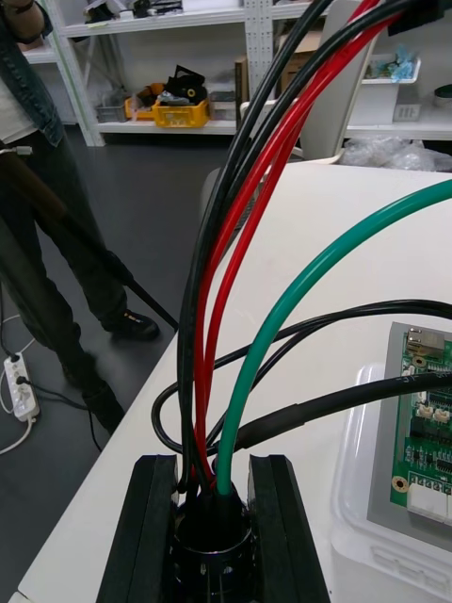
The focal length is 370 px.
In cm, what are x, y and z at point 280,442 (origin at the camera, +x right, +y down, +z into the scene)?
(6.3, 15.6, 40.3)

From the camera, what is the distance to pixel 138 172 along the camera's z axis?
8.459ft

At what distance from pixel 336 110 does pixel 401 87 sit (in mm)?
1681

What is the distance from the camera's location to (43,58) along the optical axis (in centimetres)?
272.6

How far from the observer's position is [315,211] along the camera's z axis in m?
0.718

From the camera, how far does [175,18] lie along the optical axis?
225.2cm

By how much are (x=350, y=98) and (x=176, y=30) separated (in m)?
2.319

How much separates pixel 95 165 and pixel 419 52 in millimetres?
2259

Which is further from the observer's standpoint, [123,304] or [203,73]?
[203,73]

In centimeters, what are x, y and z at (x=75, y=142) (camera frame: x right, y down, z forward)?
(-127.5, -136.7, 318.2)

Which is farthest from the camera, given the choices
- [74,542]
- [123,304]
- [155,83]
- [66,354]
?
[155,83]

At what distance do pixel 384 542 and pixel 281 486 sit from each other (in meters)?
0.215

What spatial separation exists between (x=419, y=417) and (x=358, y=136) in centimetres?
245.3

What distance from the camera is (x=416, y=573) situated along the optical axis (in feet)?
0.783

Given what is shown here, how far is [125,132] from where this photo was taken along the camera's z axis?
3.147m

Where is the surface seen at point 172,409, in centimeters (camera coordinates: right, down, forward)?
(-6.1, 13.4, 45.1)

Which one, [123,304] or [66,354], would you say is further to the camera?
[123,304]

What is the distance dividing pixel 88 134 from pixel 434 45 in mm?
2479

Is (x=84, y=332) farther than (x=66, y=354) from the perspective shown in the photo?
Yes

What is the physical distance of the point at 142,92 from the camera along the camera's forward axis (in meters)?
2.887

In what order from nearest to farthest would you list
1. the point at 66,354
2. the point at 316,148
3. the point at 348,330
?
the point at 348,330, the point at 66,354, the point at 316,148

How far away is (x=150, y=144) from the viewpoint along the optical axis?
9.658ft

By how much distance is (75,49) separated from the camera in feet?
8.815
